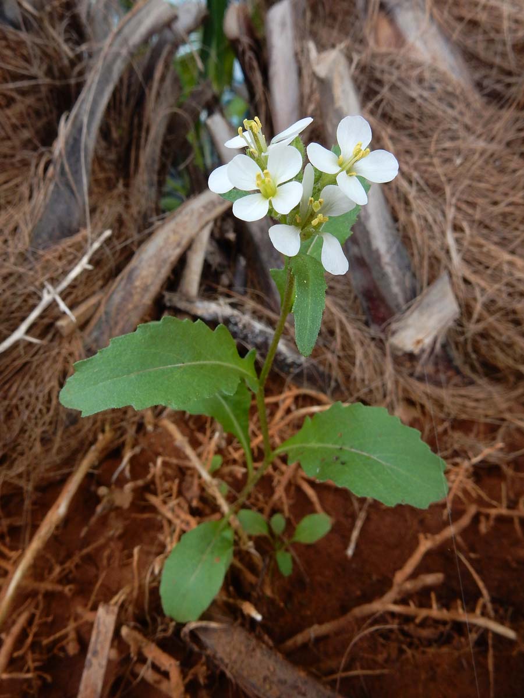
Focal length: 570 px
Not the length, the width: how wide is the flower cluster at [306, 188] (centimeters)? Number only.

3.7

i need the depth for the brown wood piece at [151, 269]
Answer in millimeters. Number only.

216

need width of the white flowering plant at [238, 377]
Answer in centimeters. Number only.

9.2

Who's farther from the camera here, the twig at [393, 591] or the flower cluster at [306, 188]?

twig

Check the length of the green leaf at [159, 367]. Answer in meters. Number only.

0.045

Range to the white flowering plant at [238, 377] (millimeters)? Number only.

142

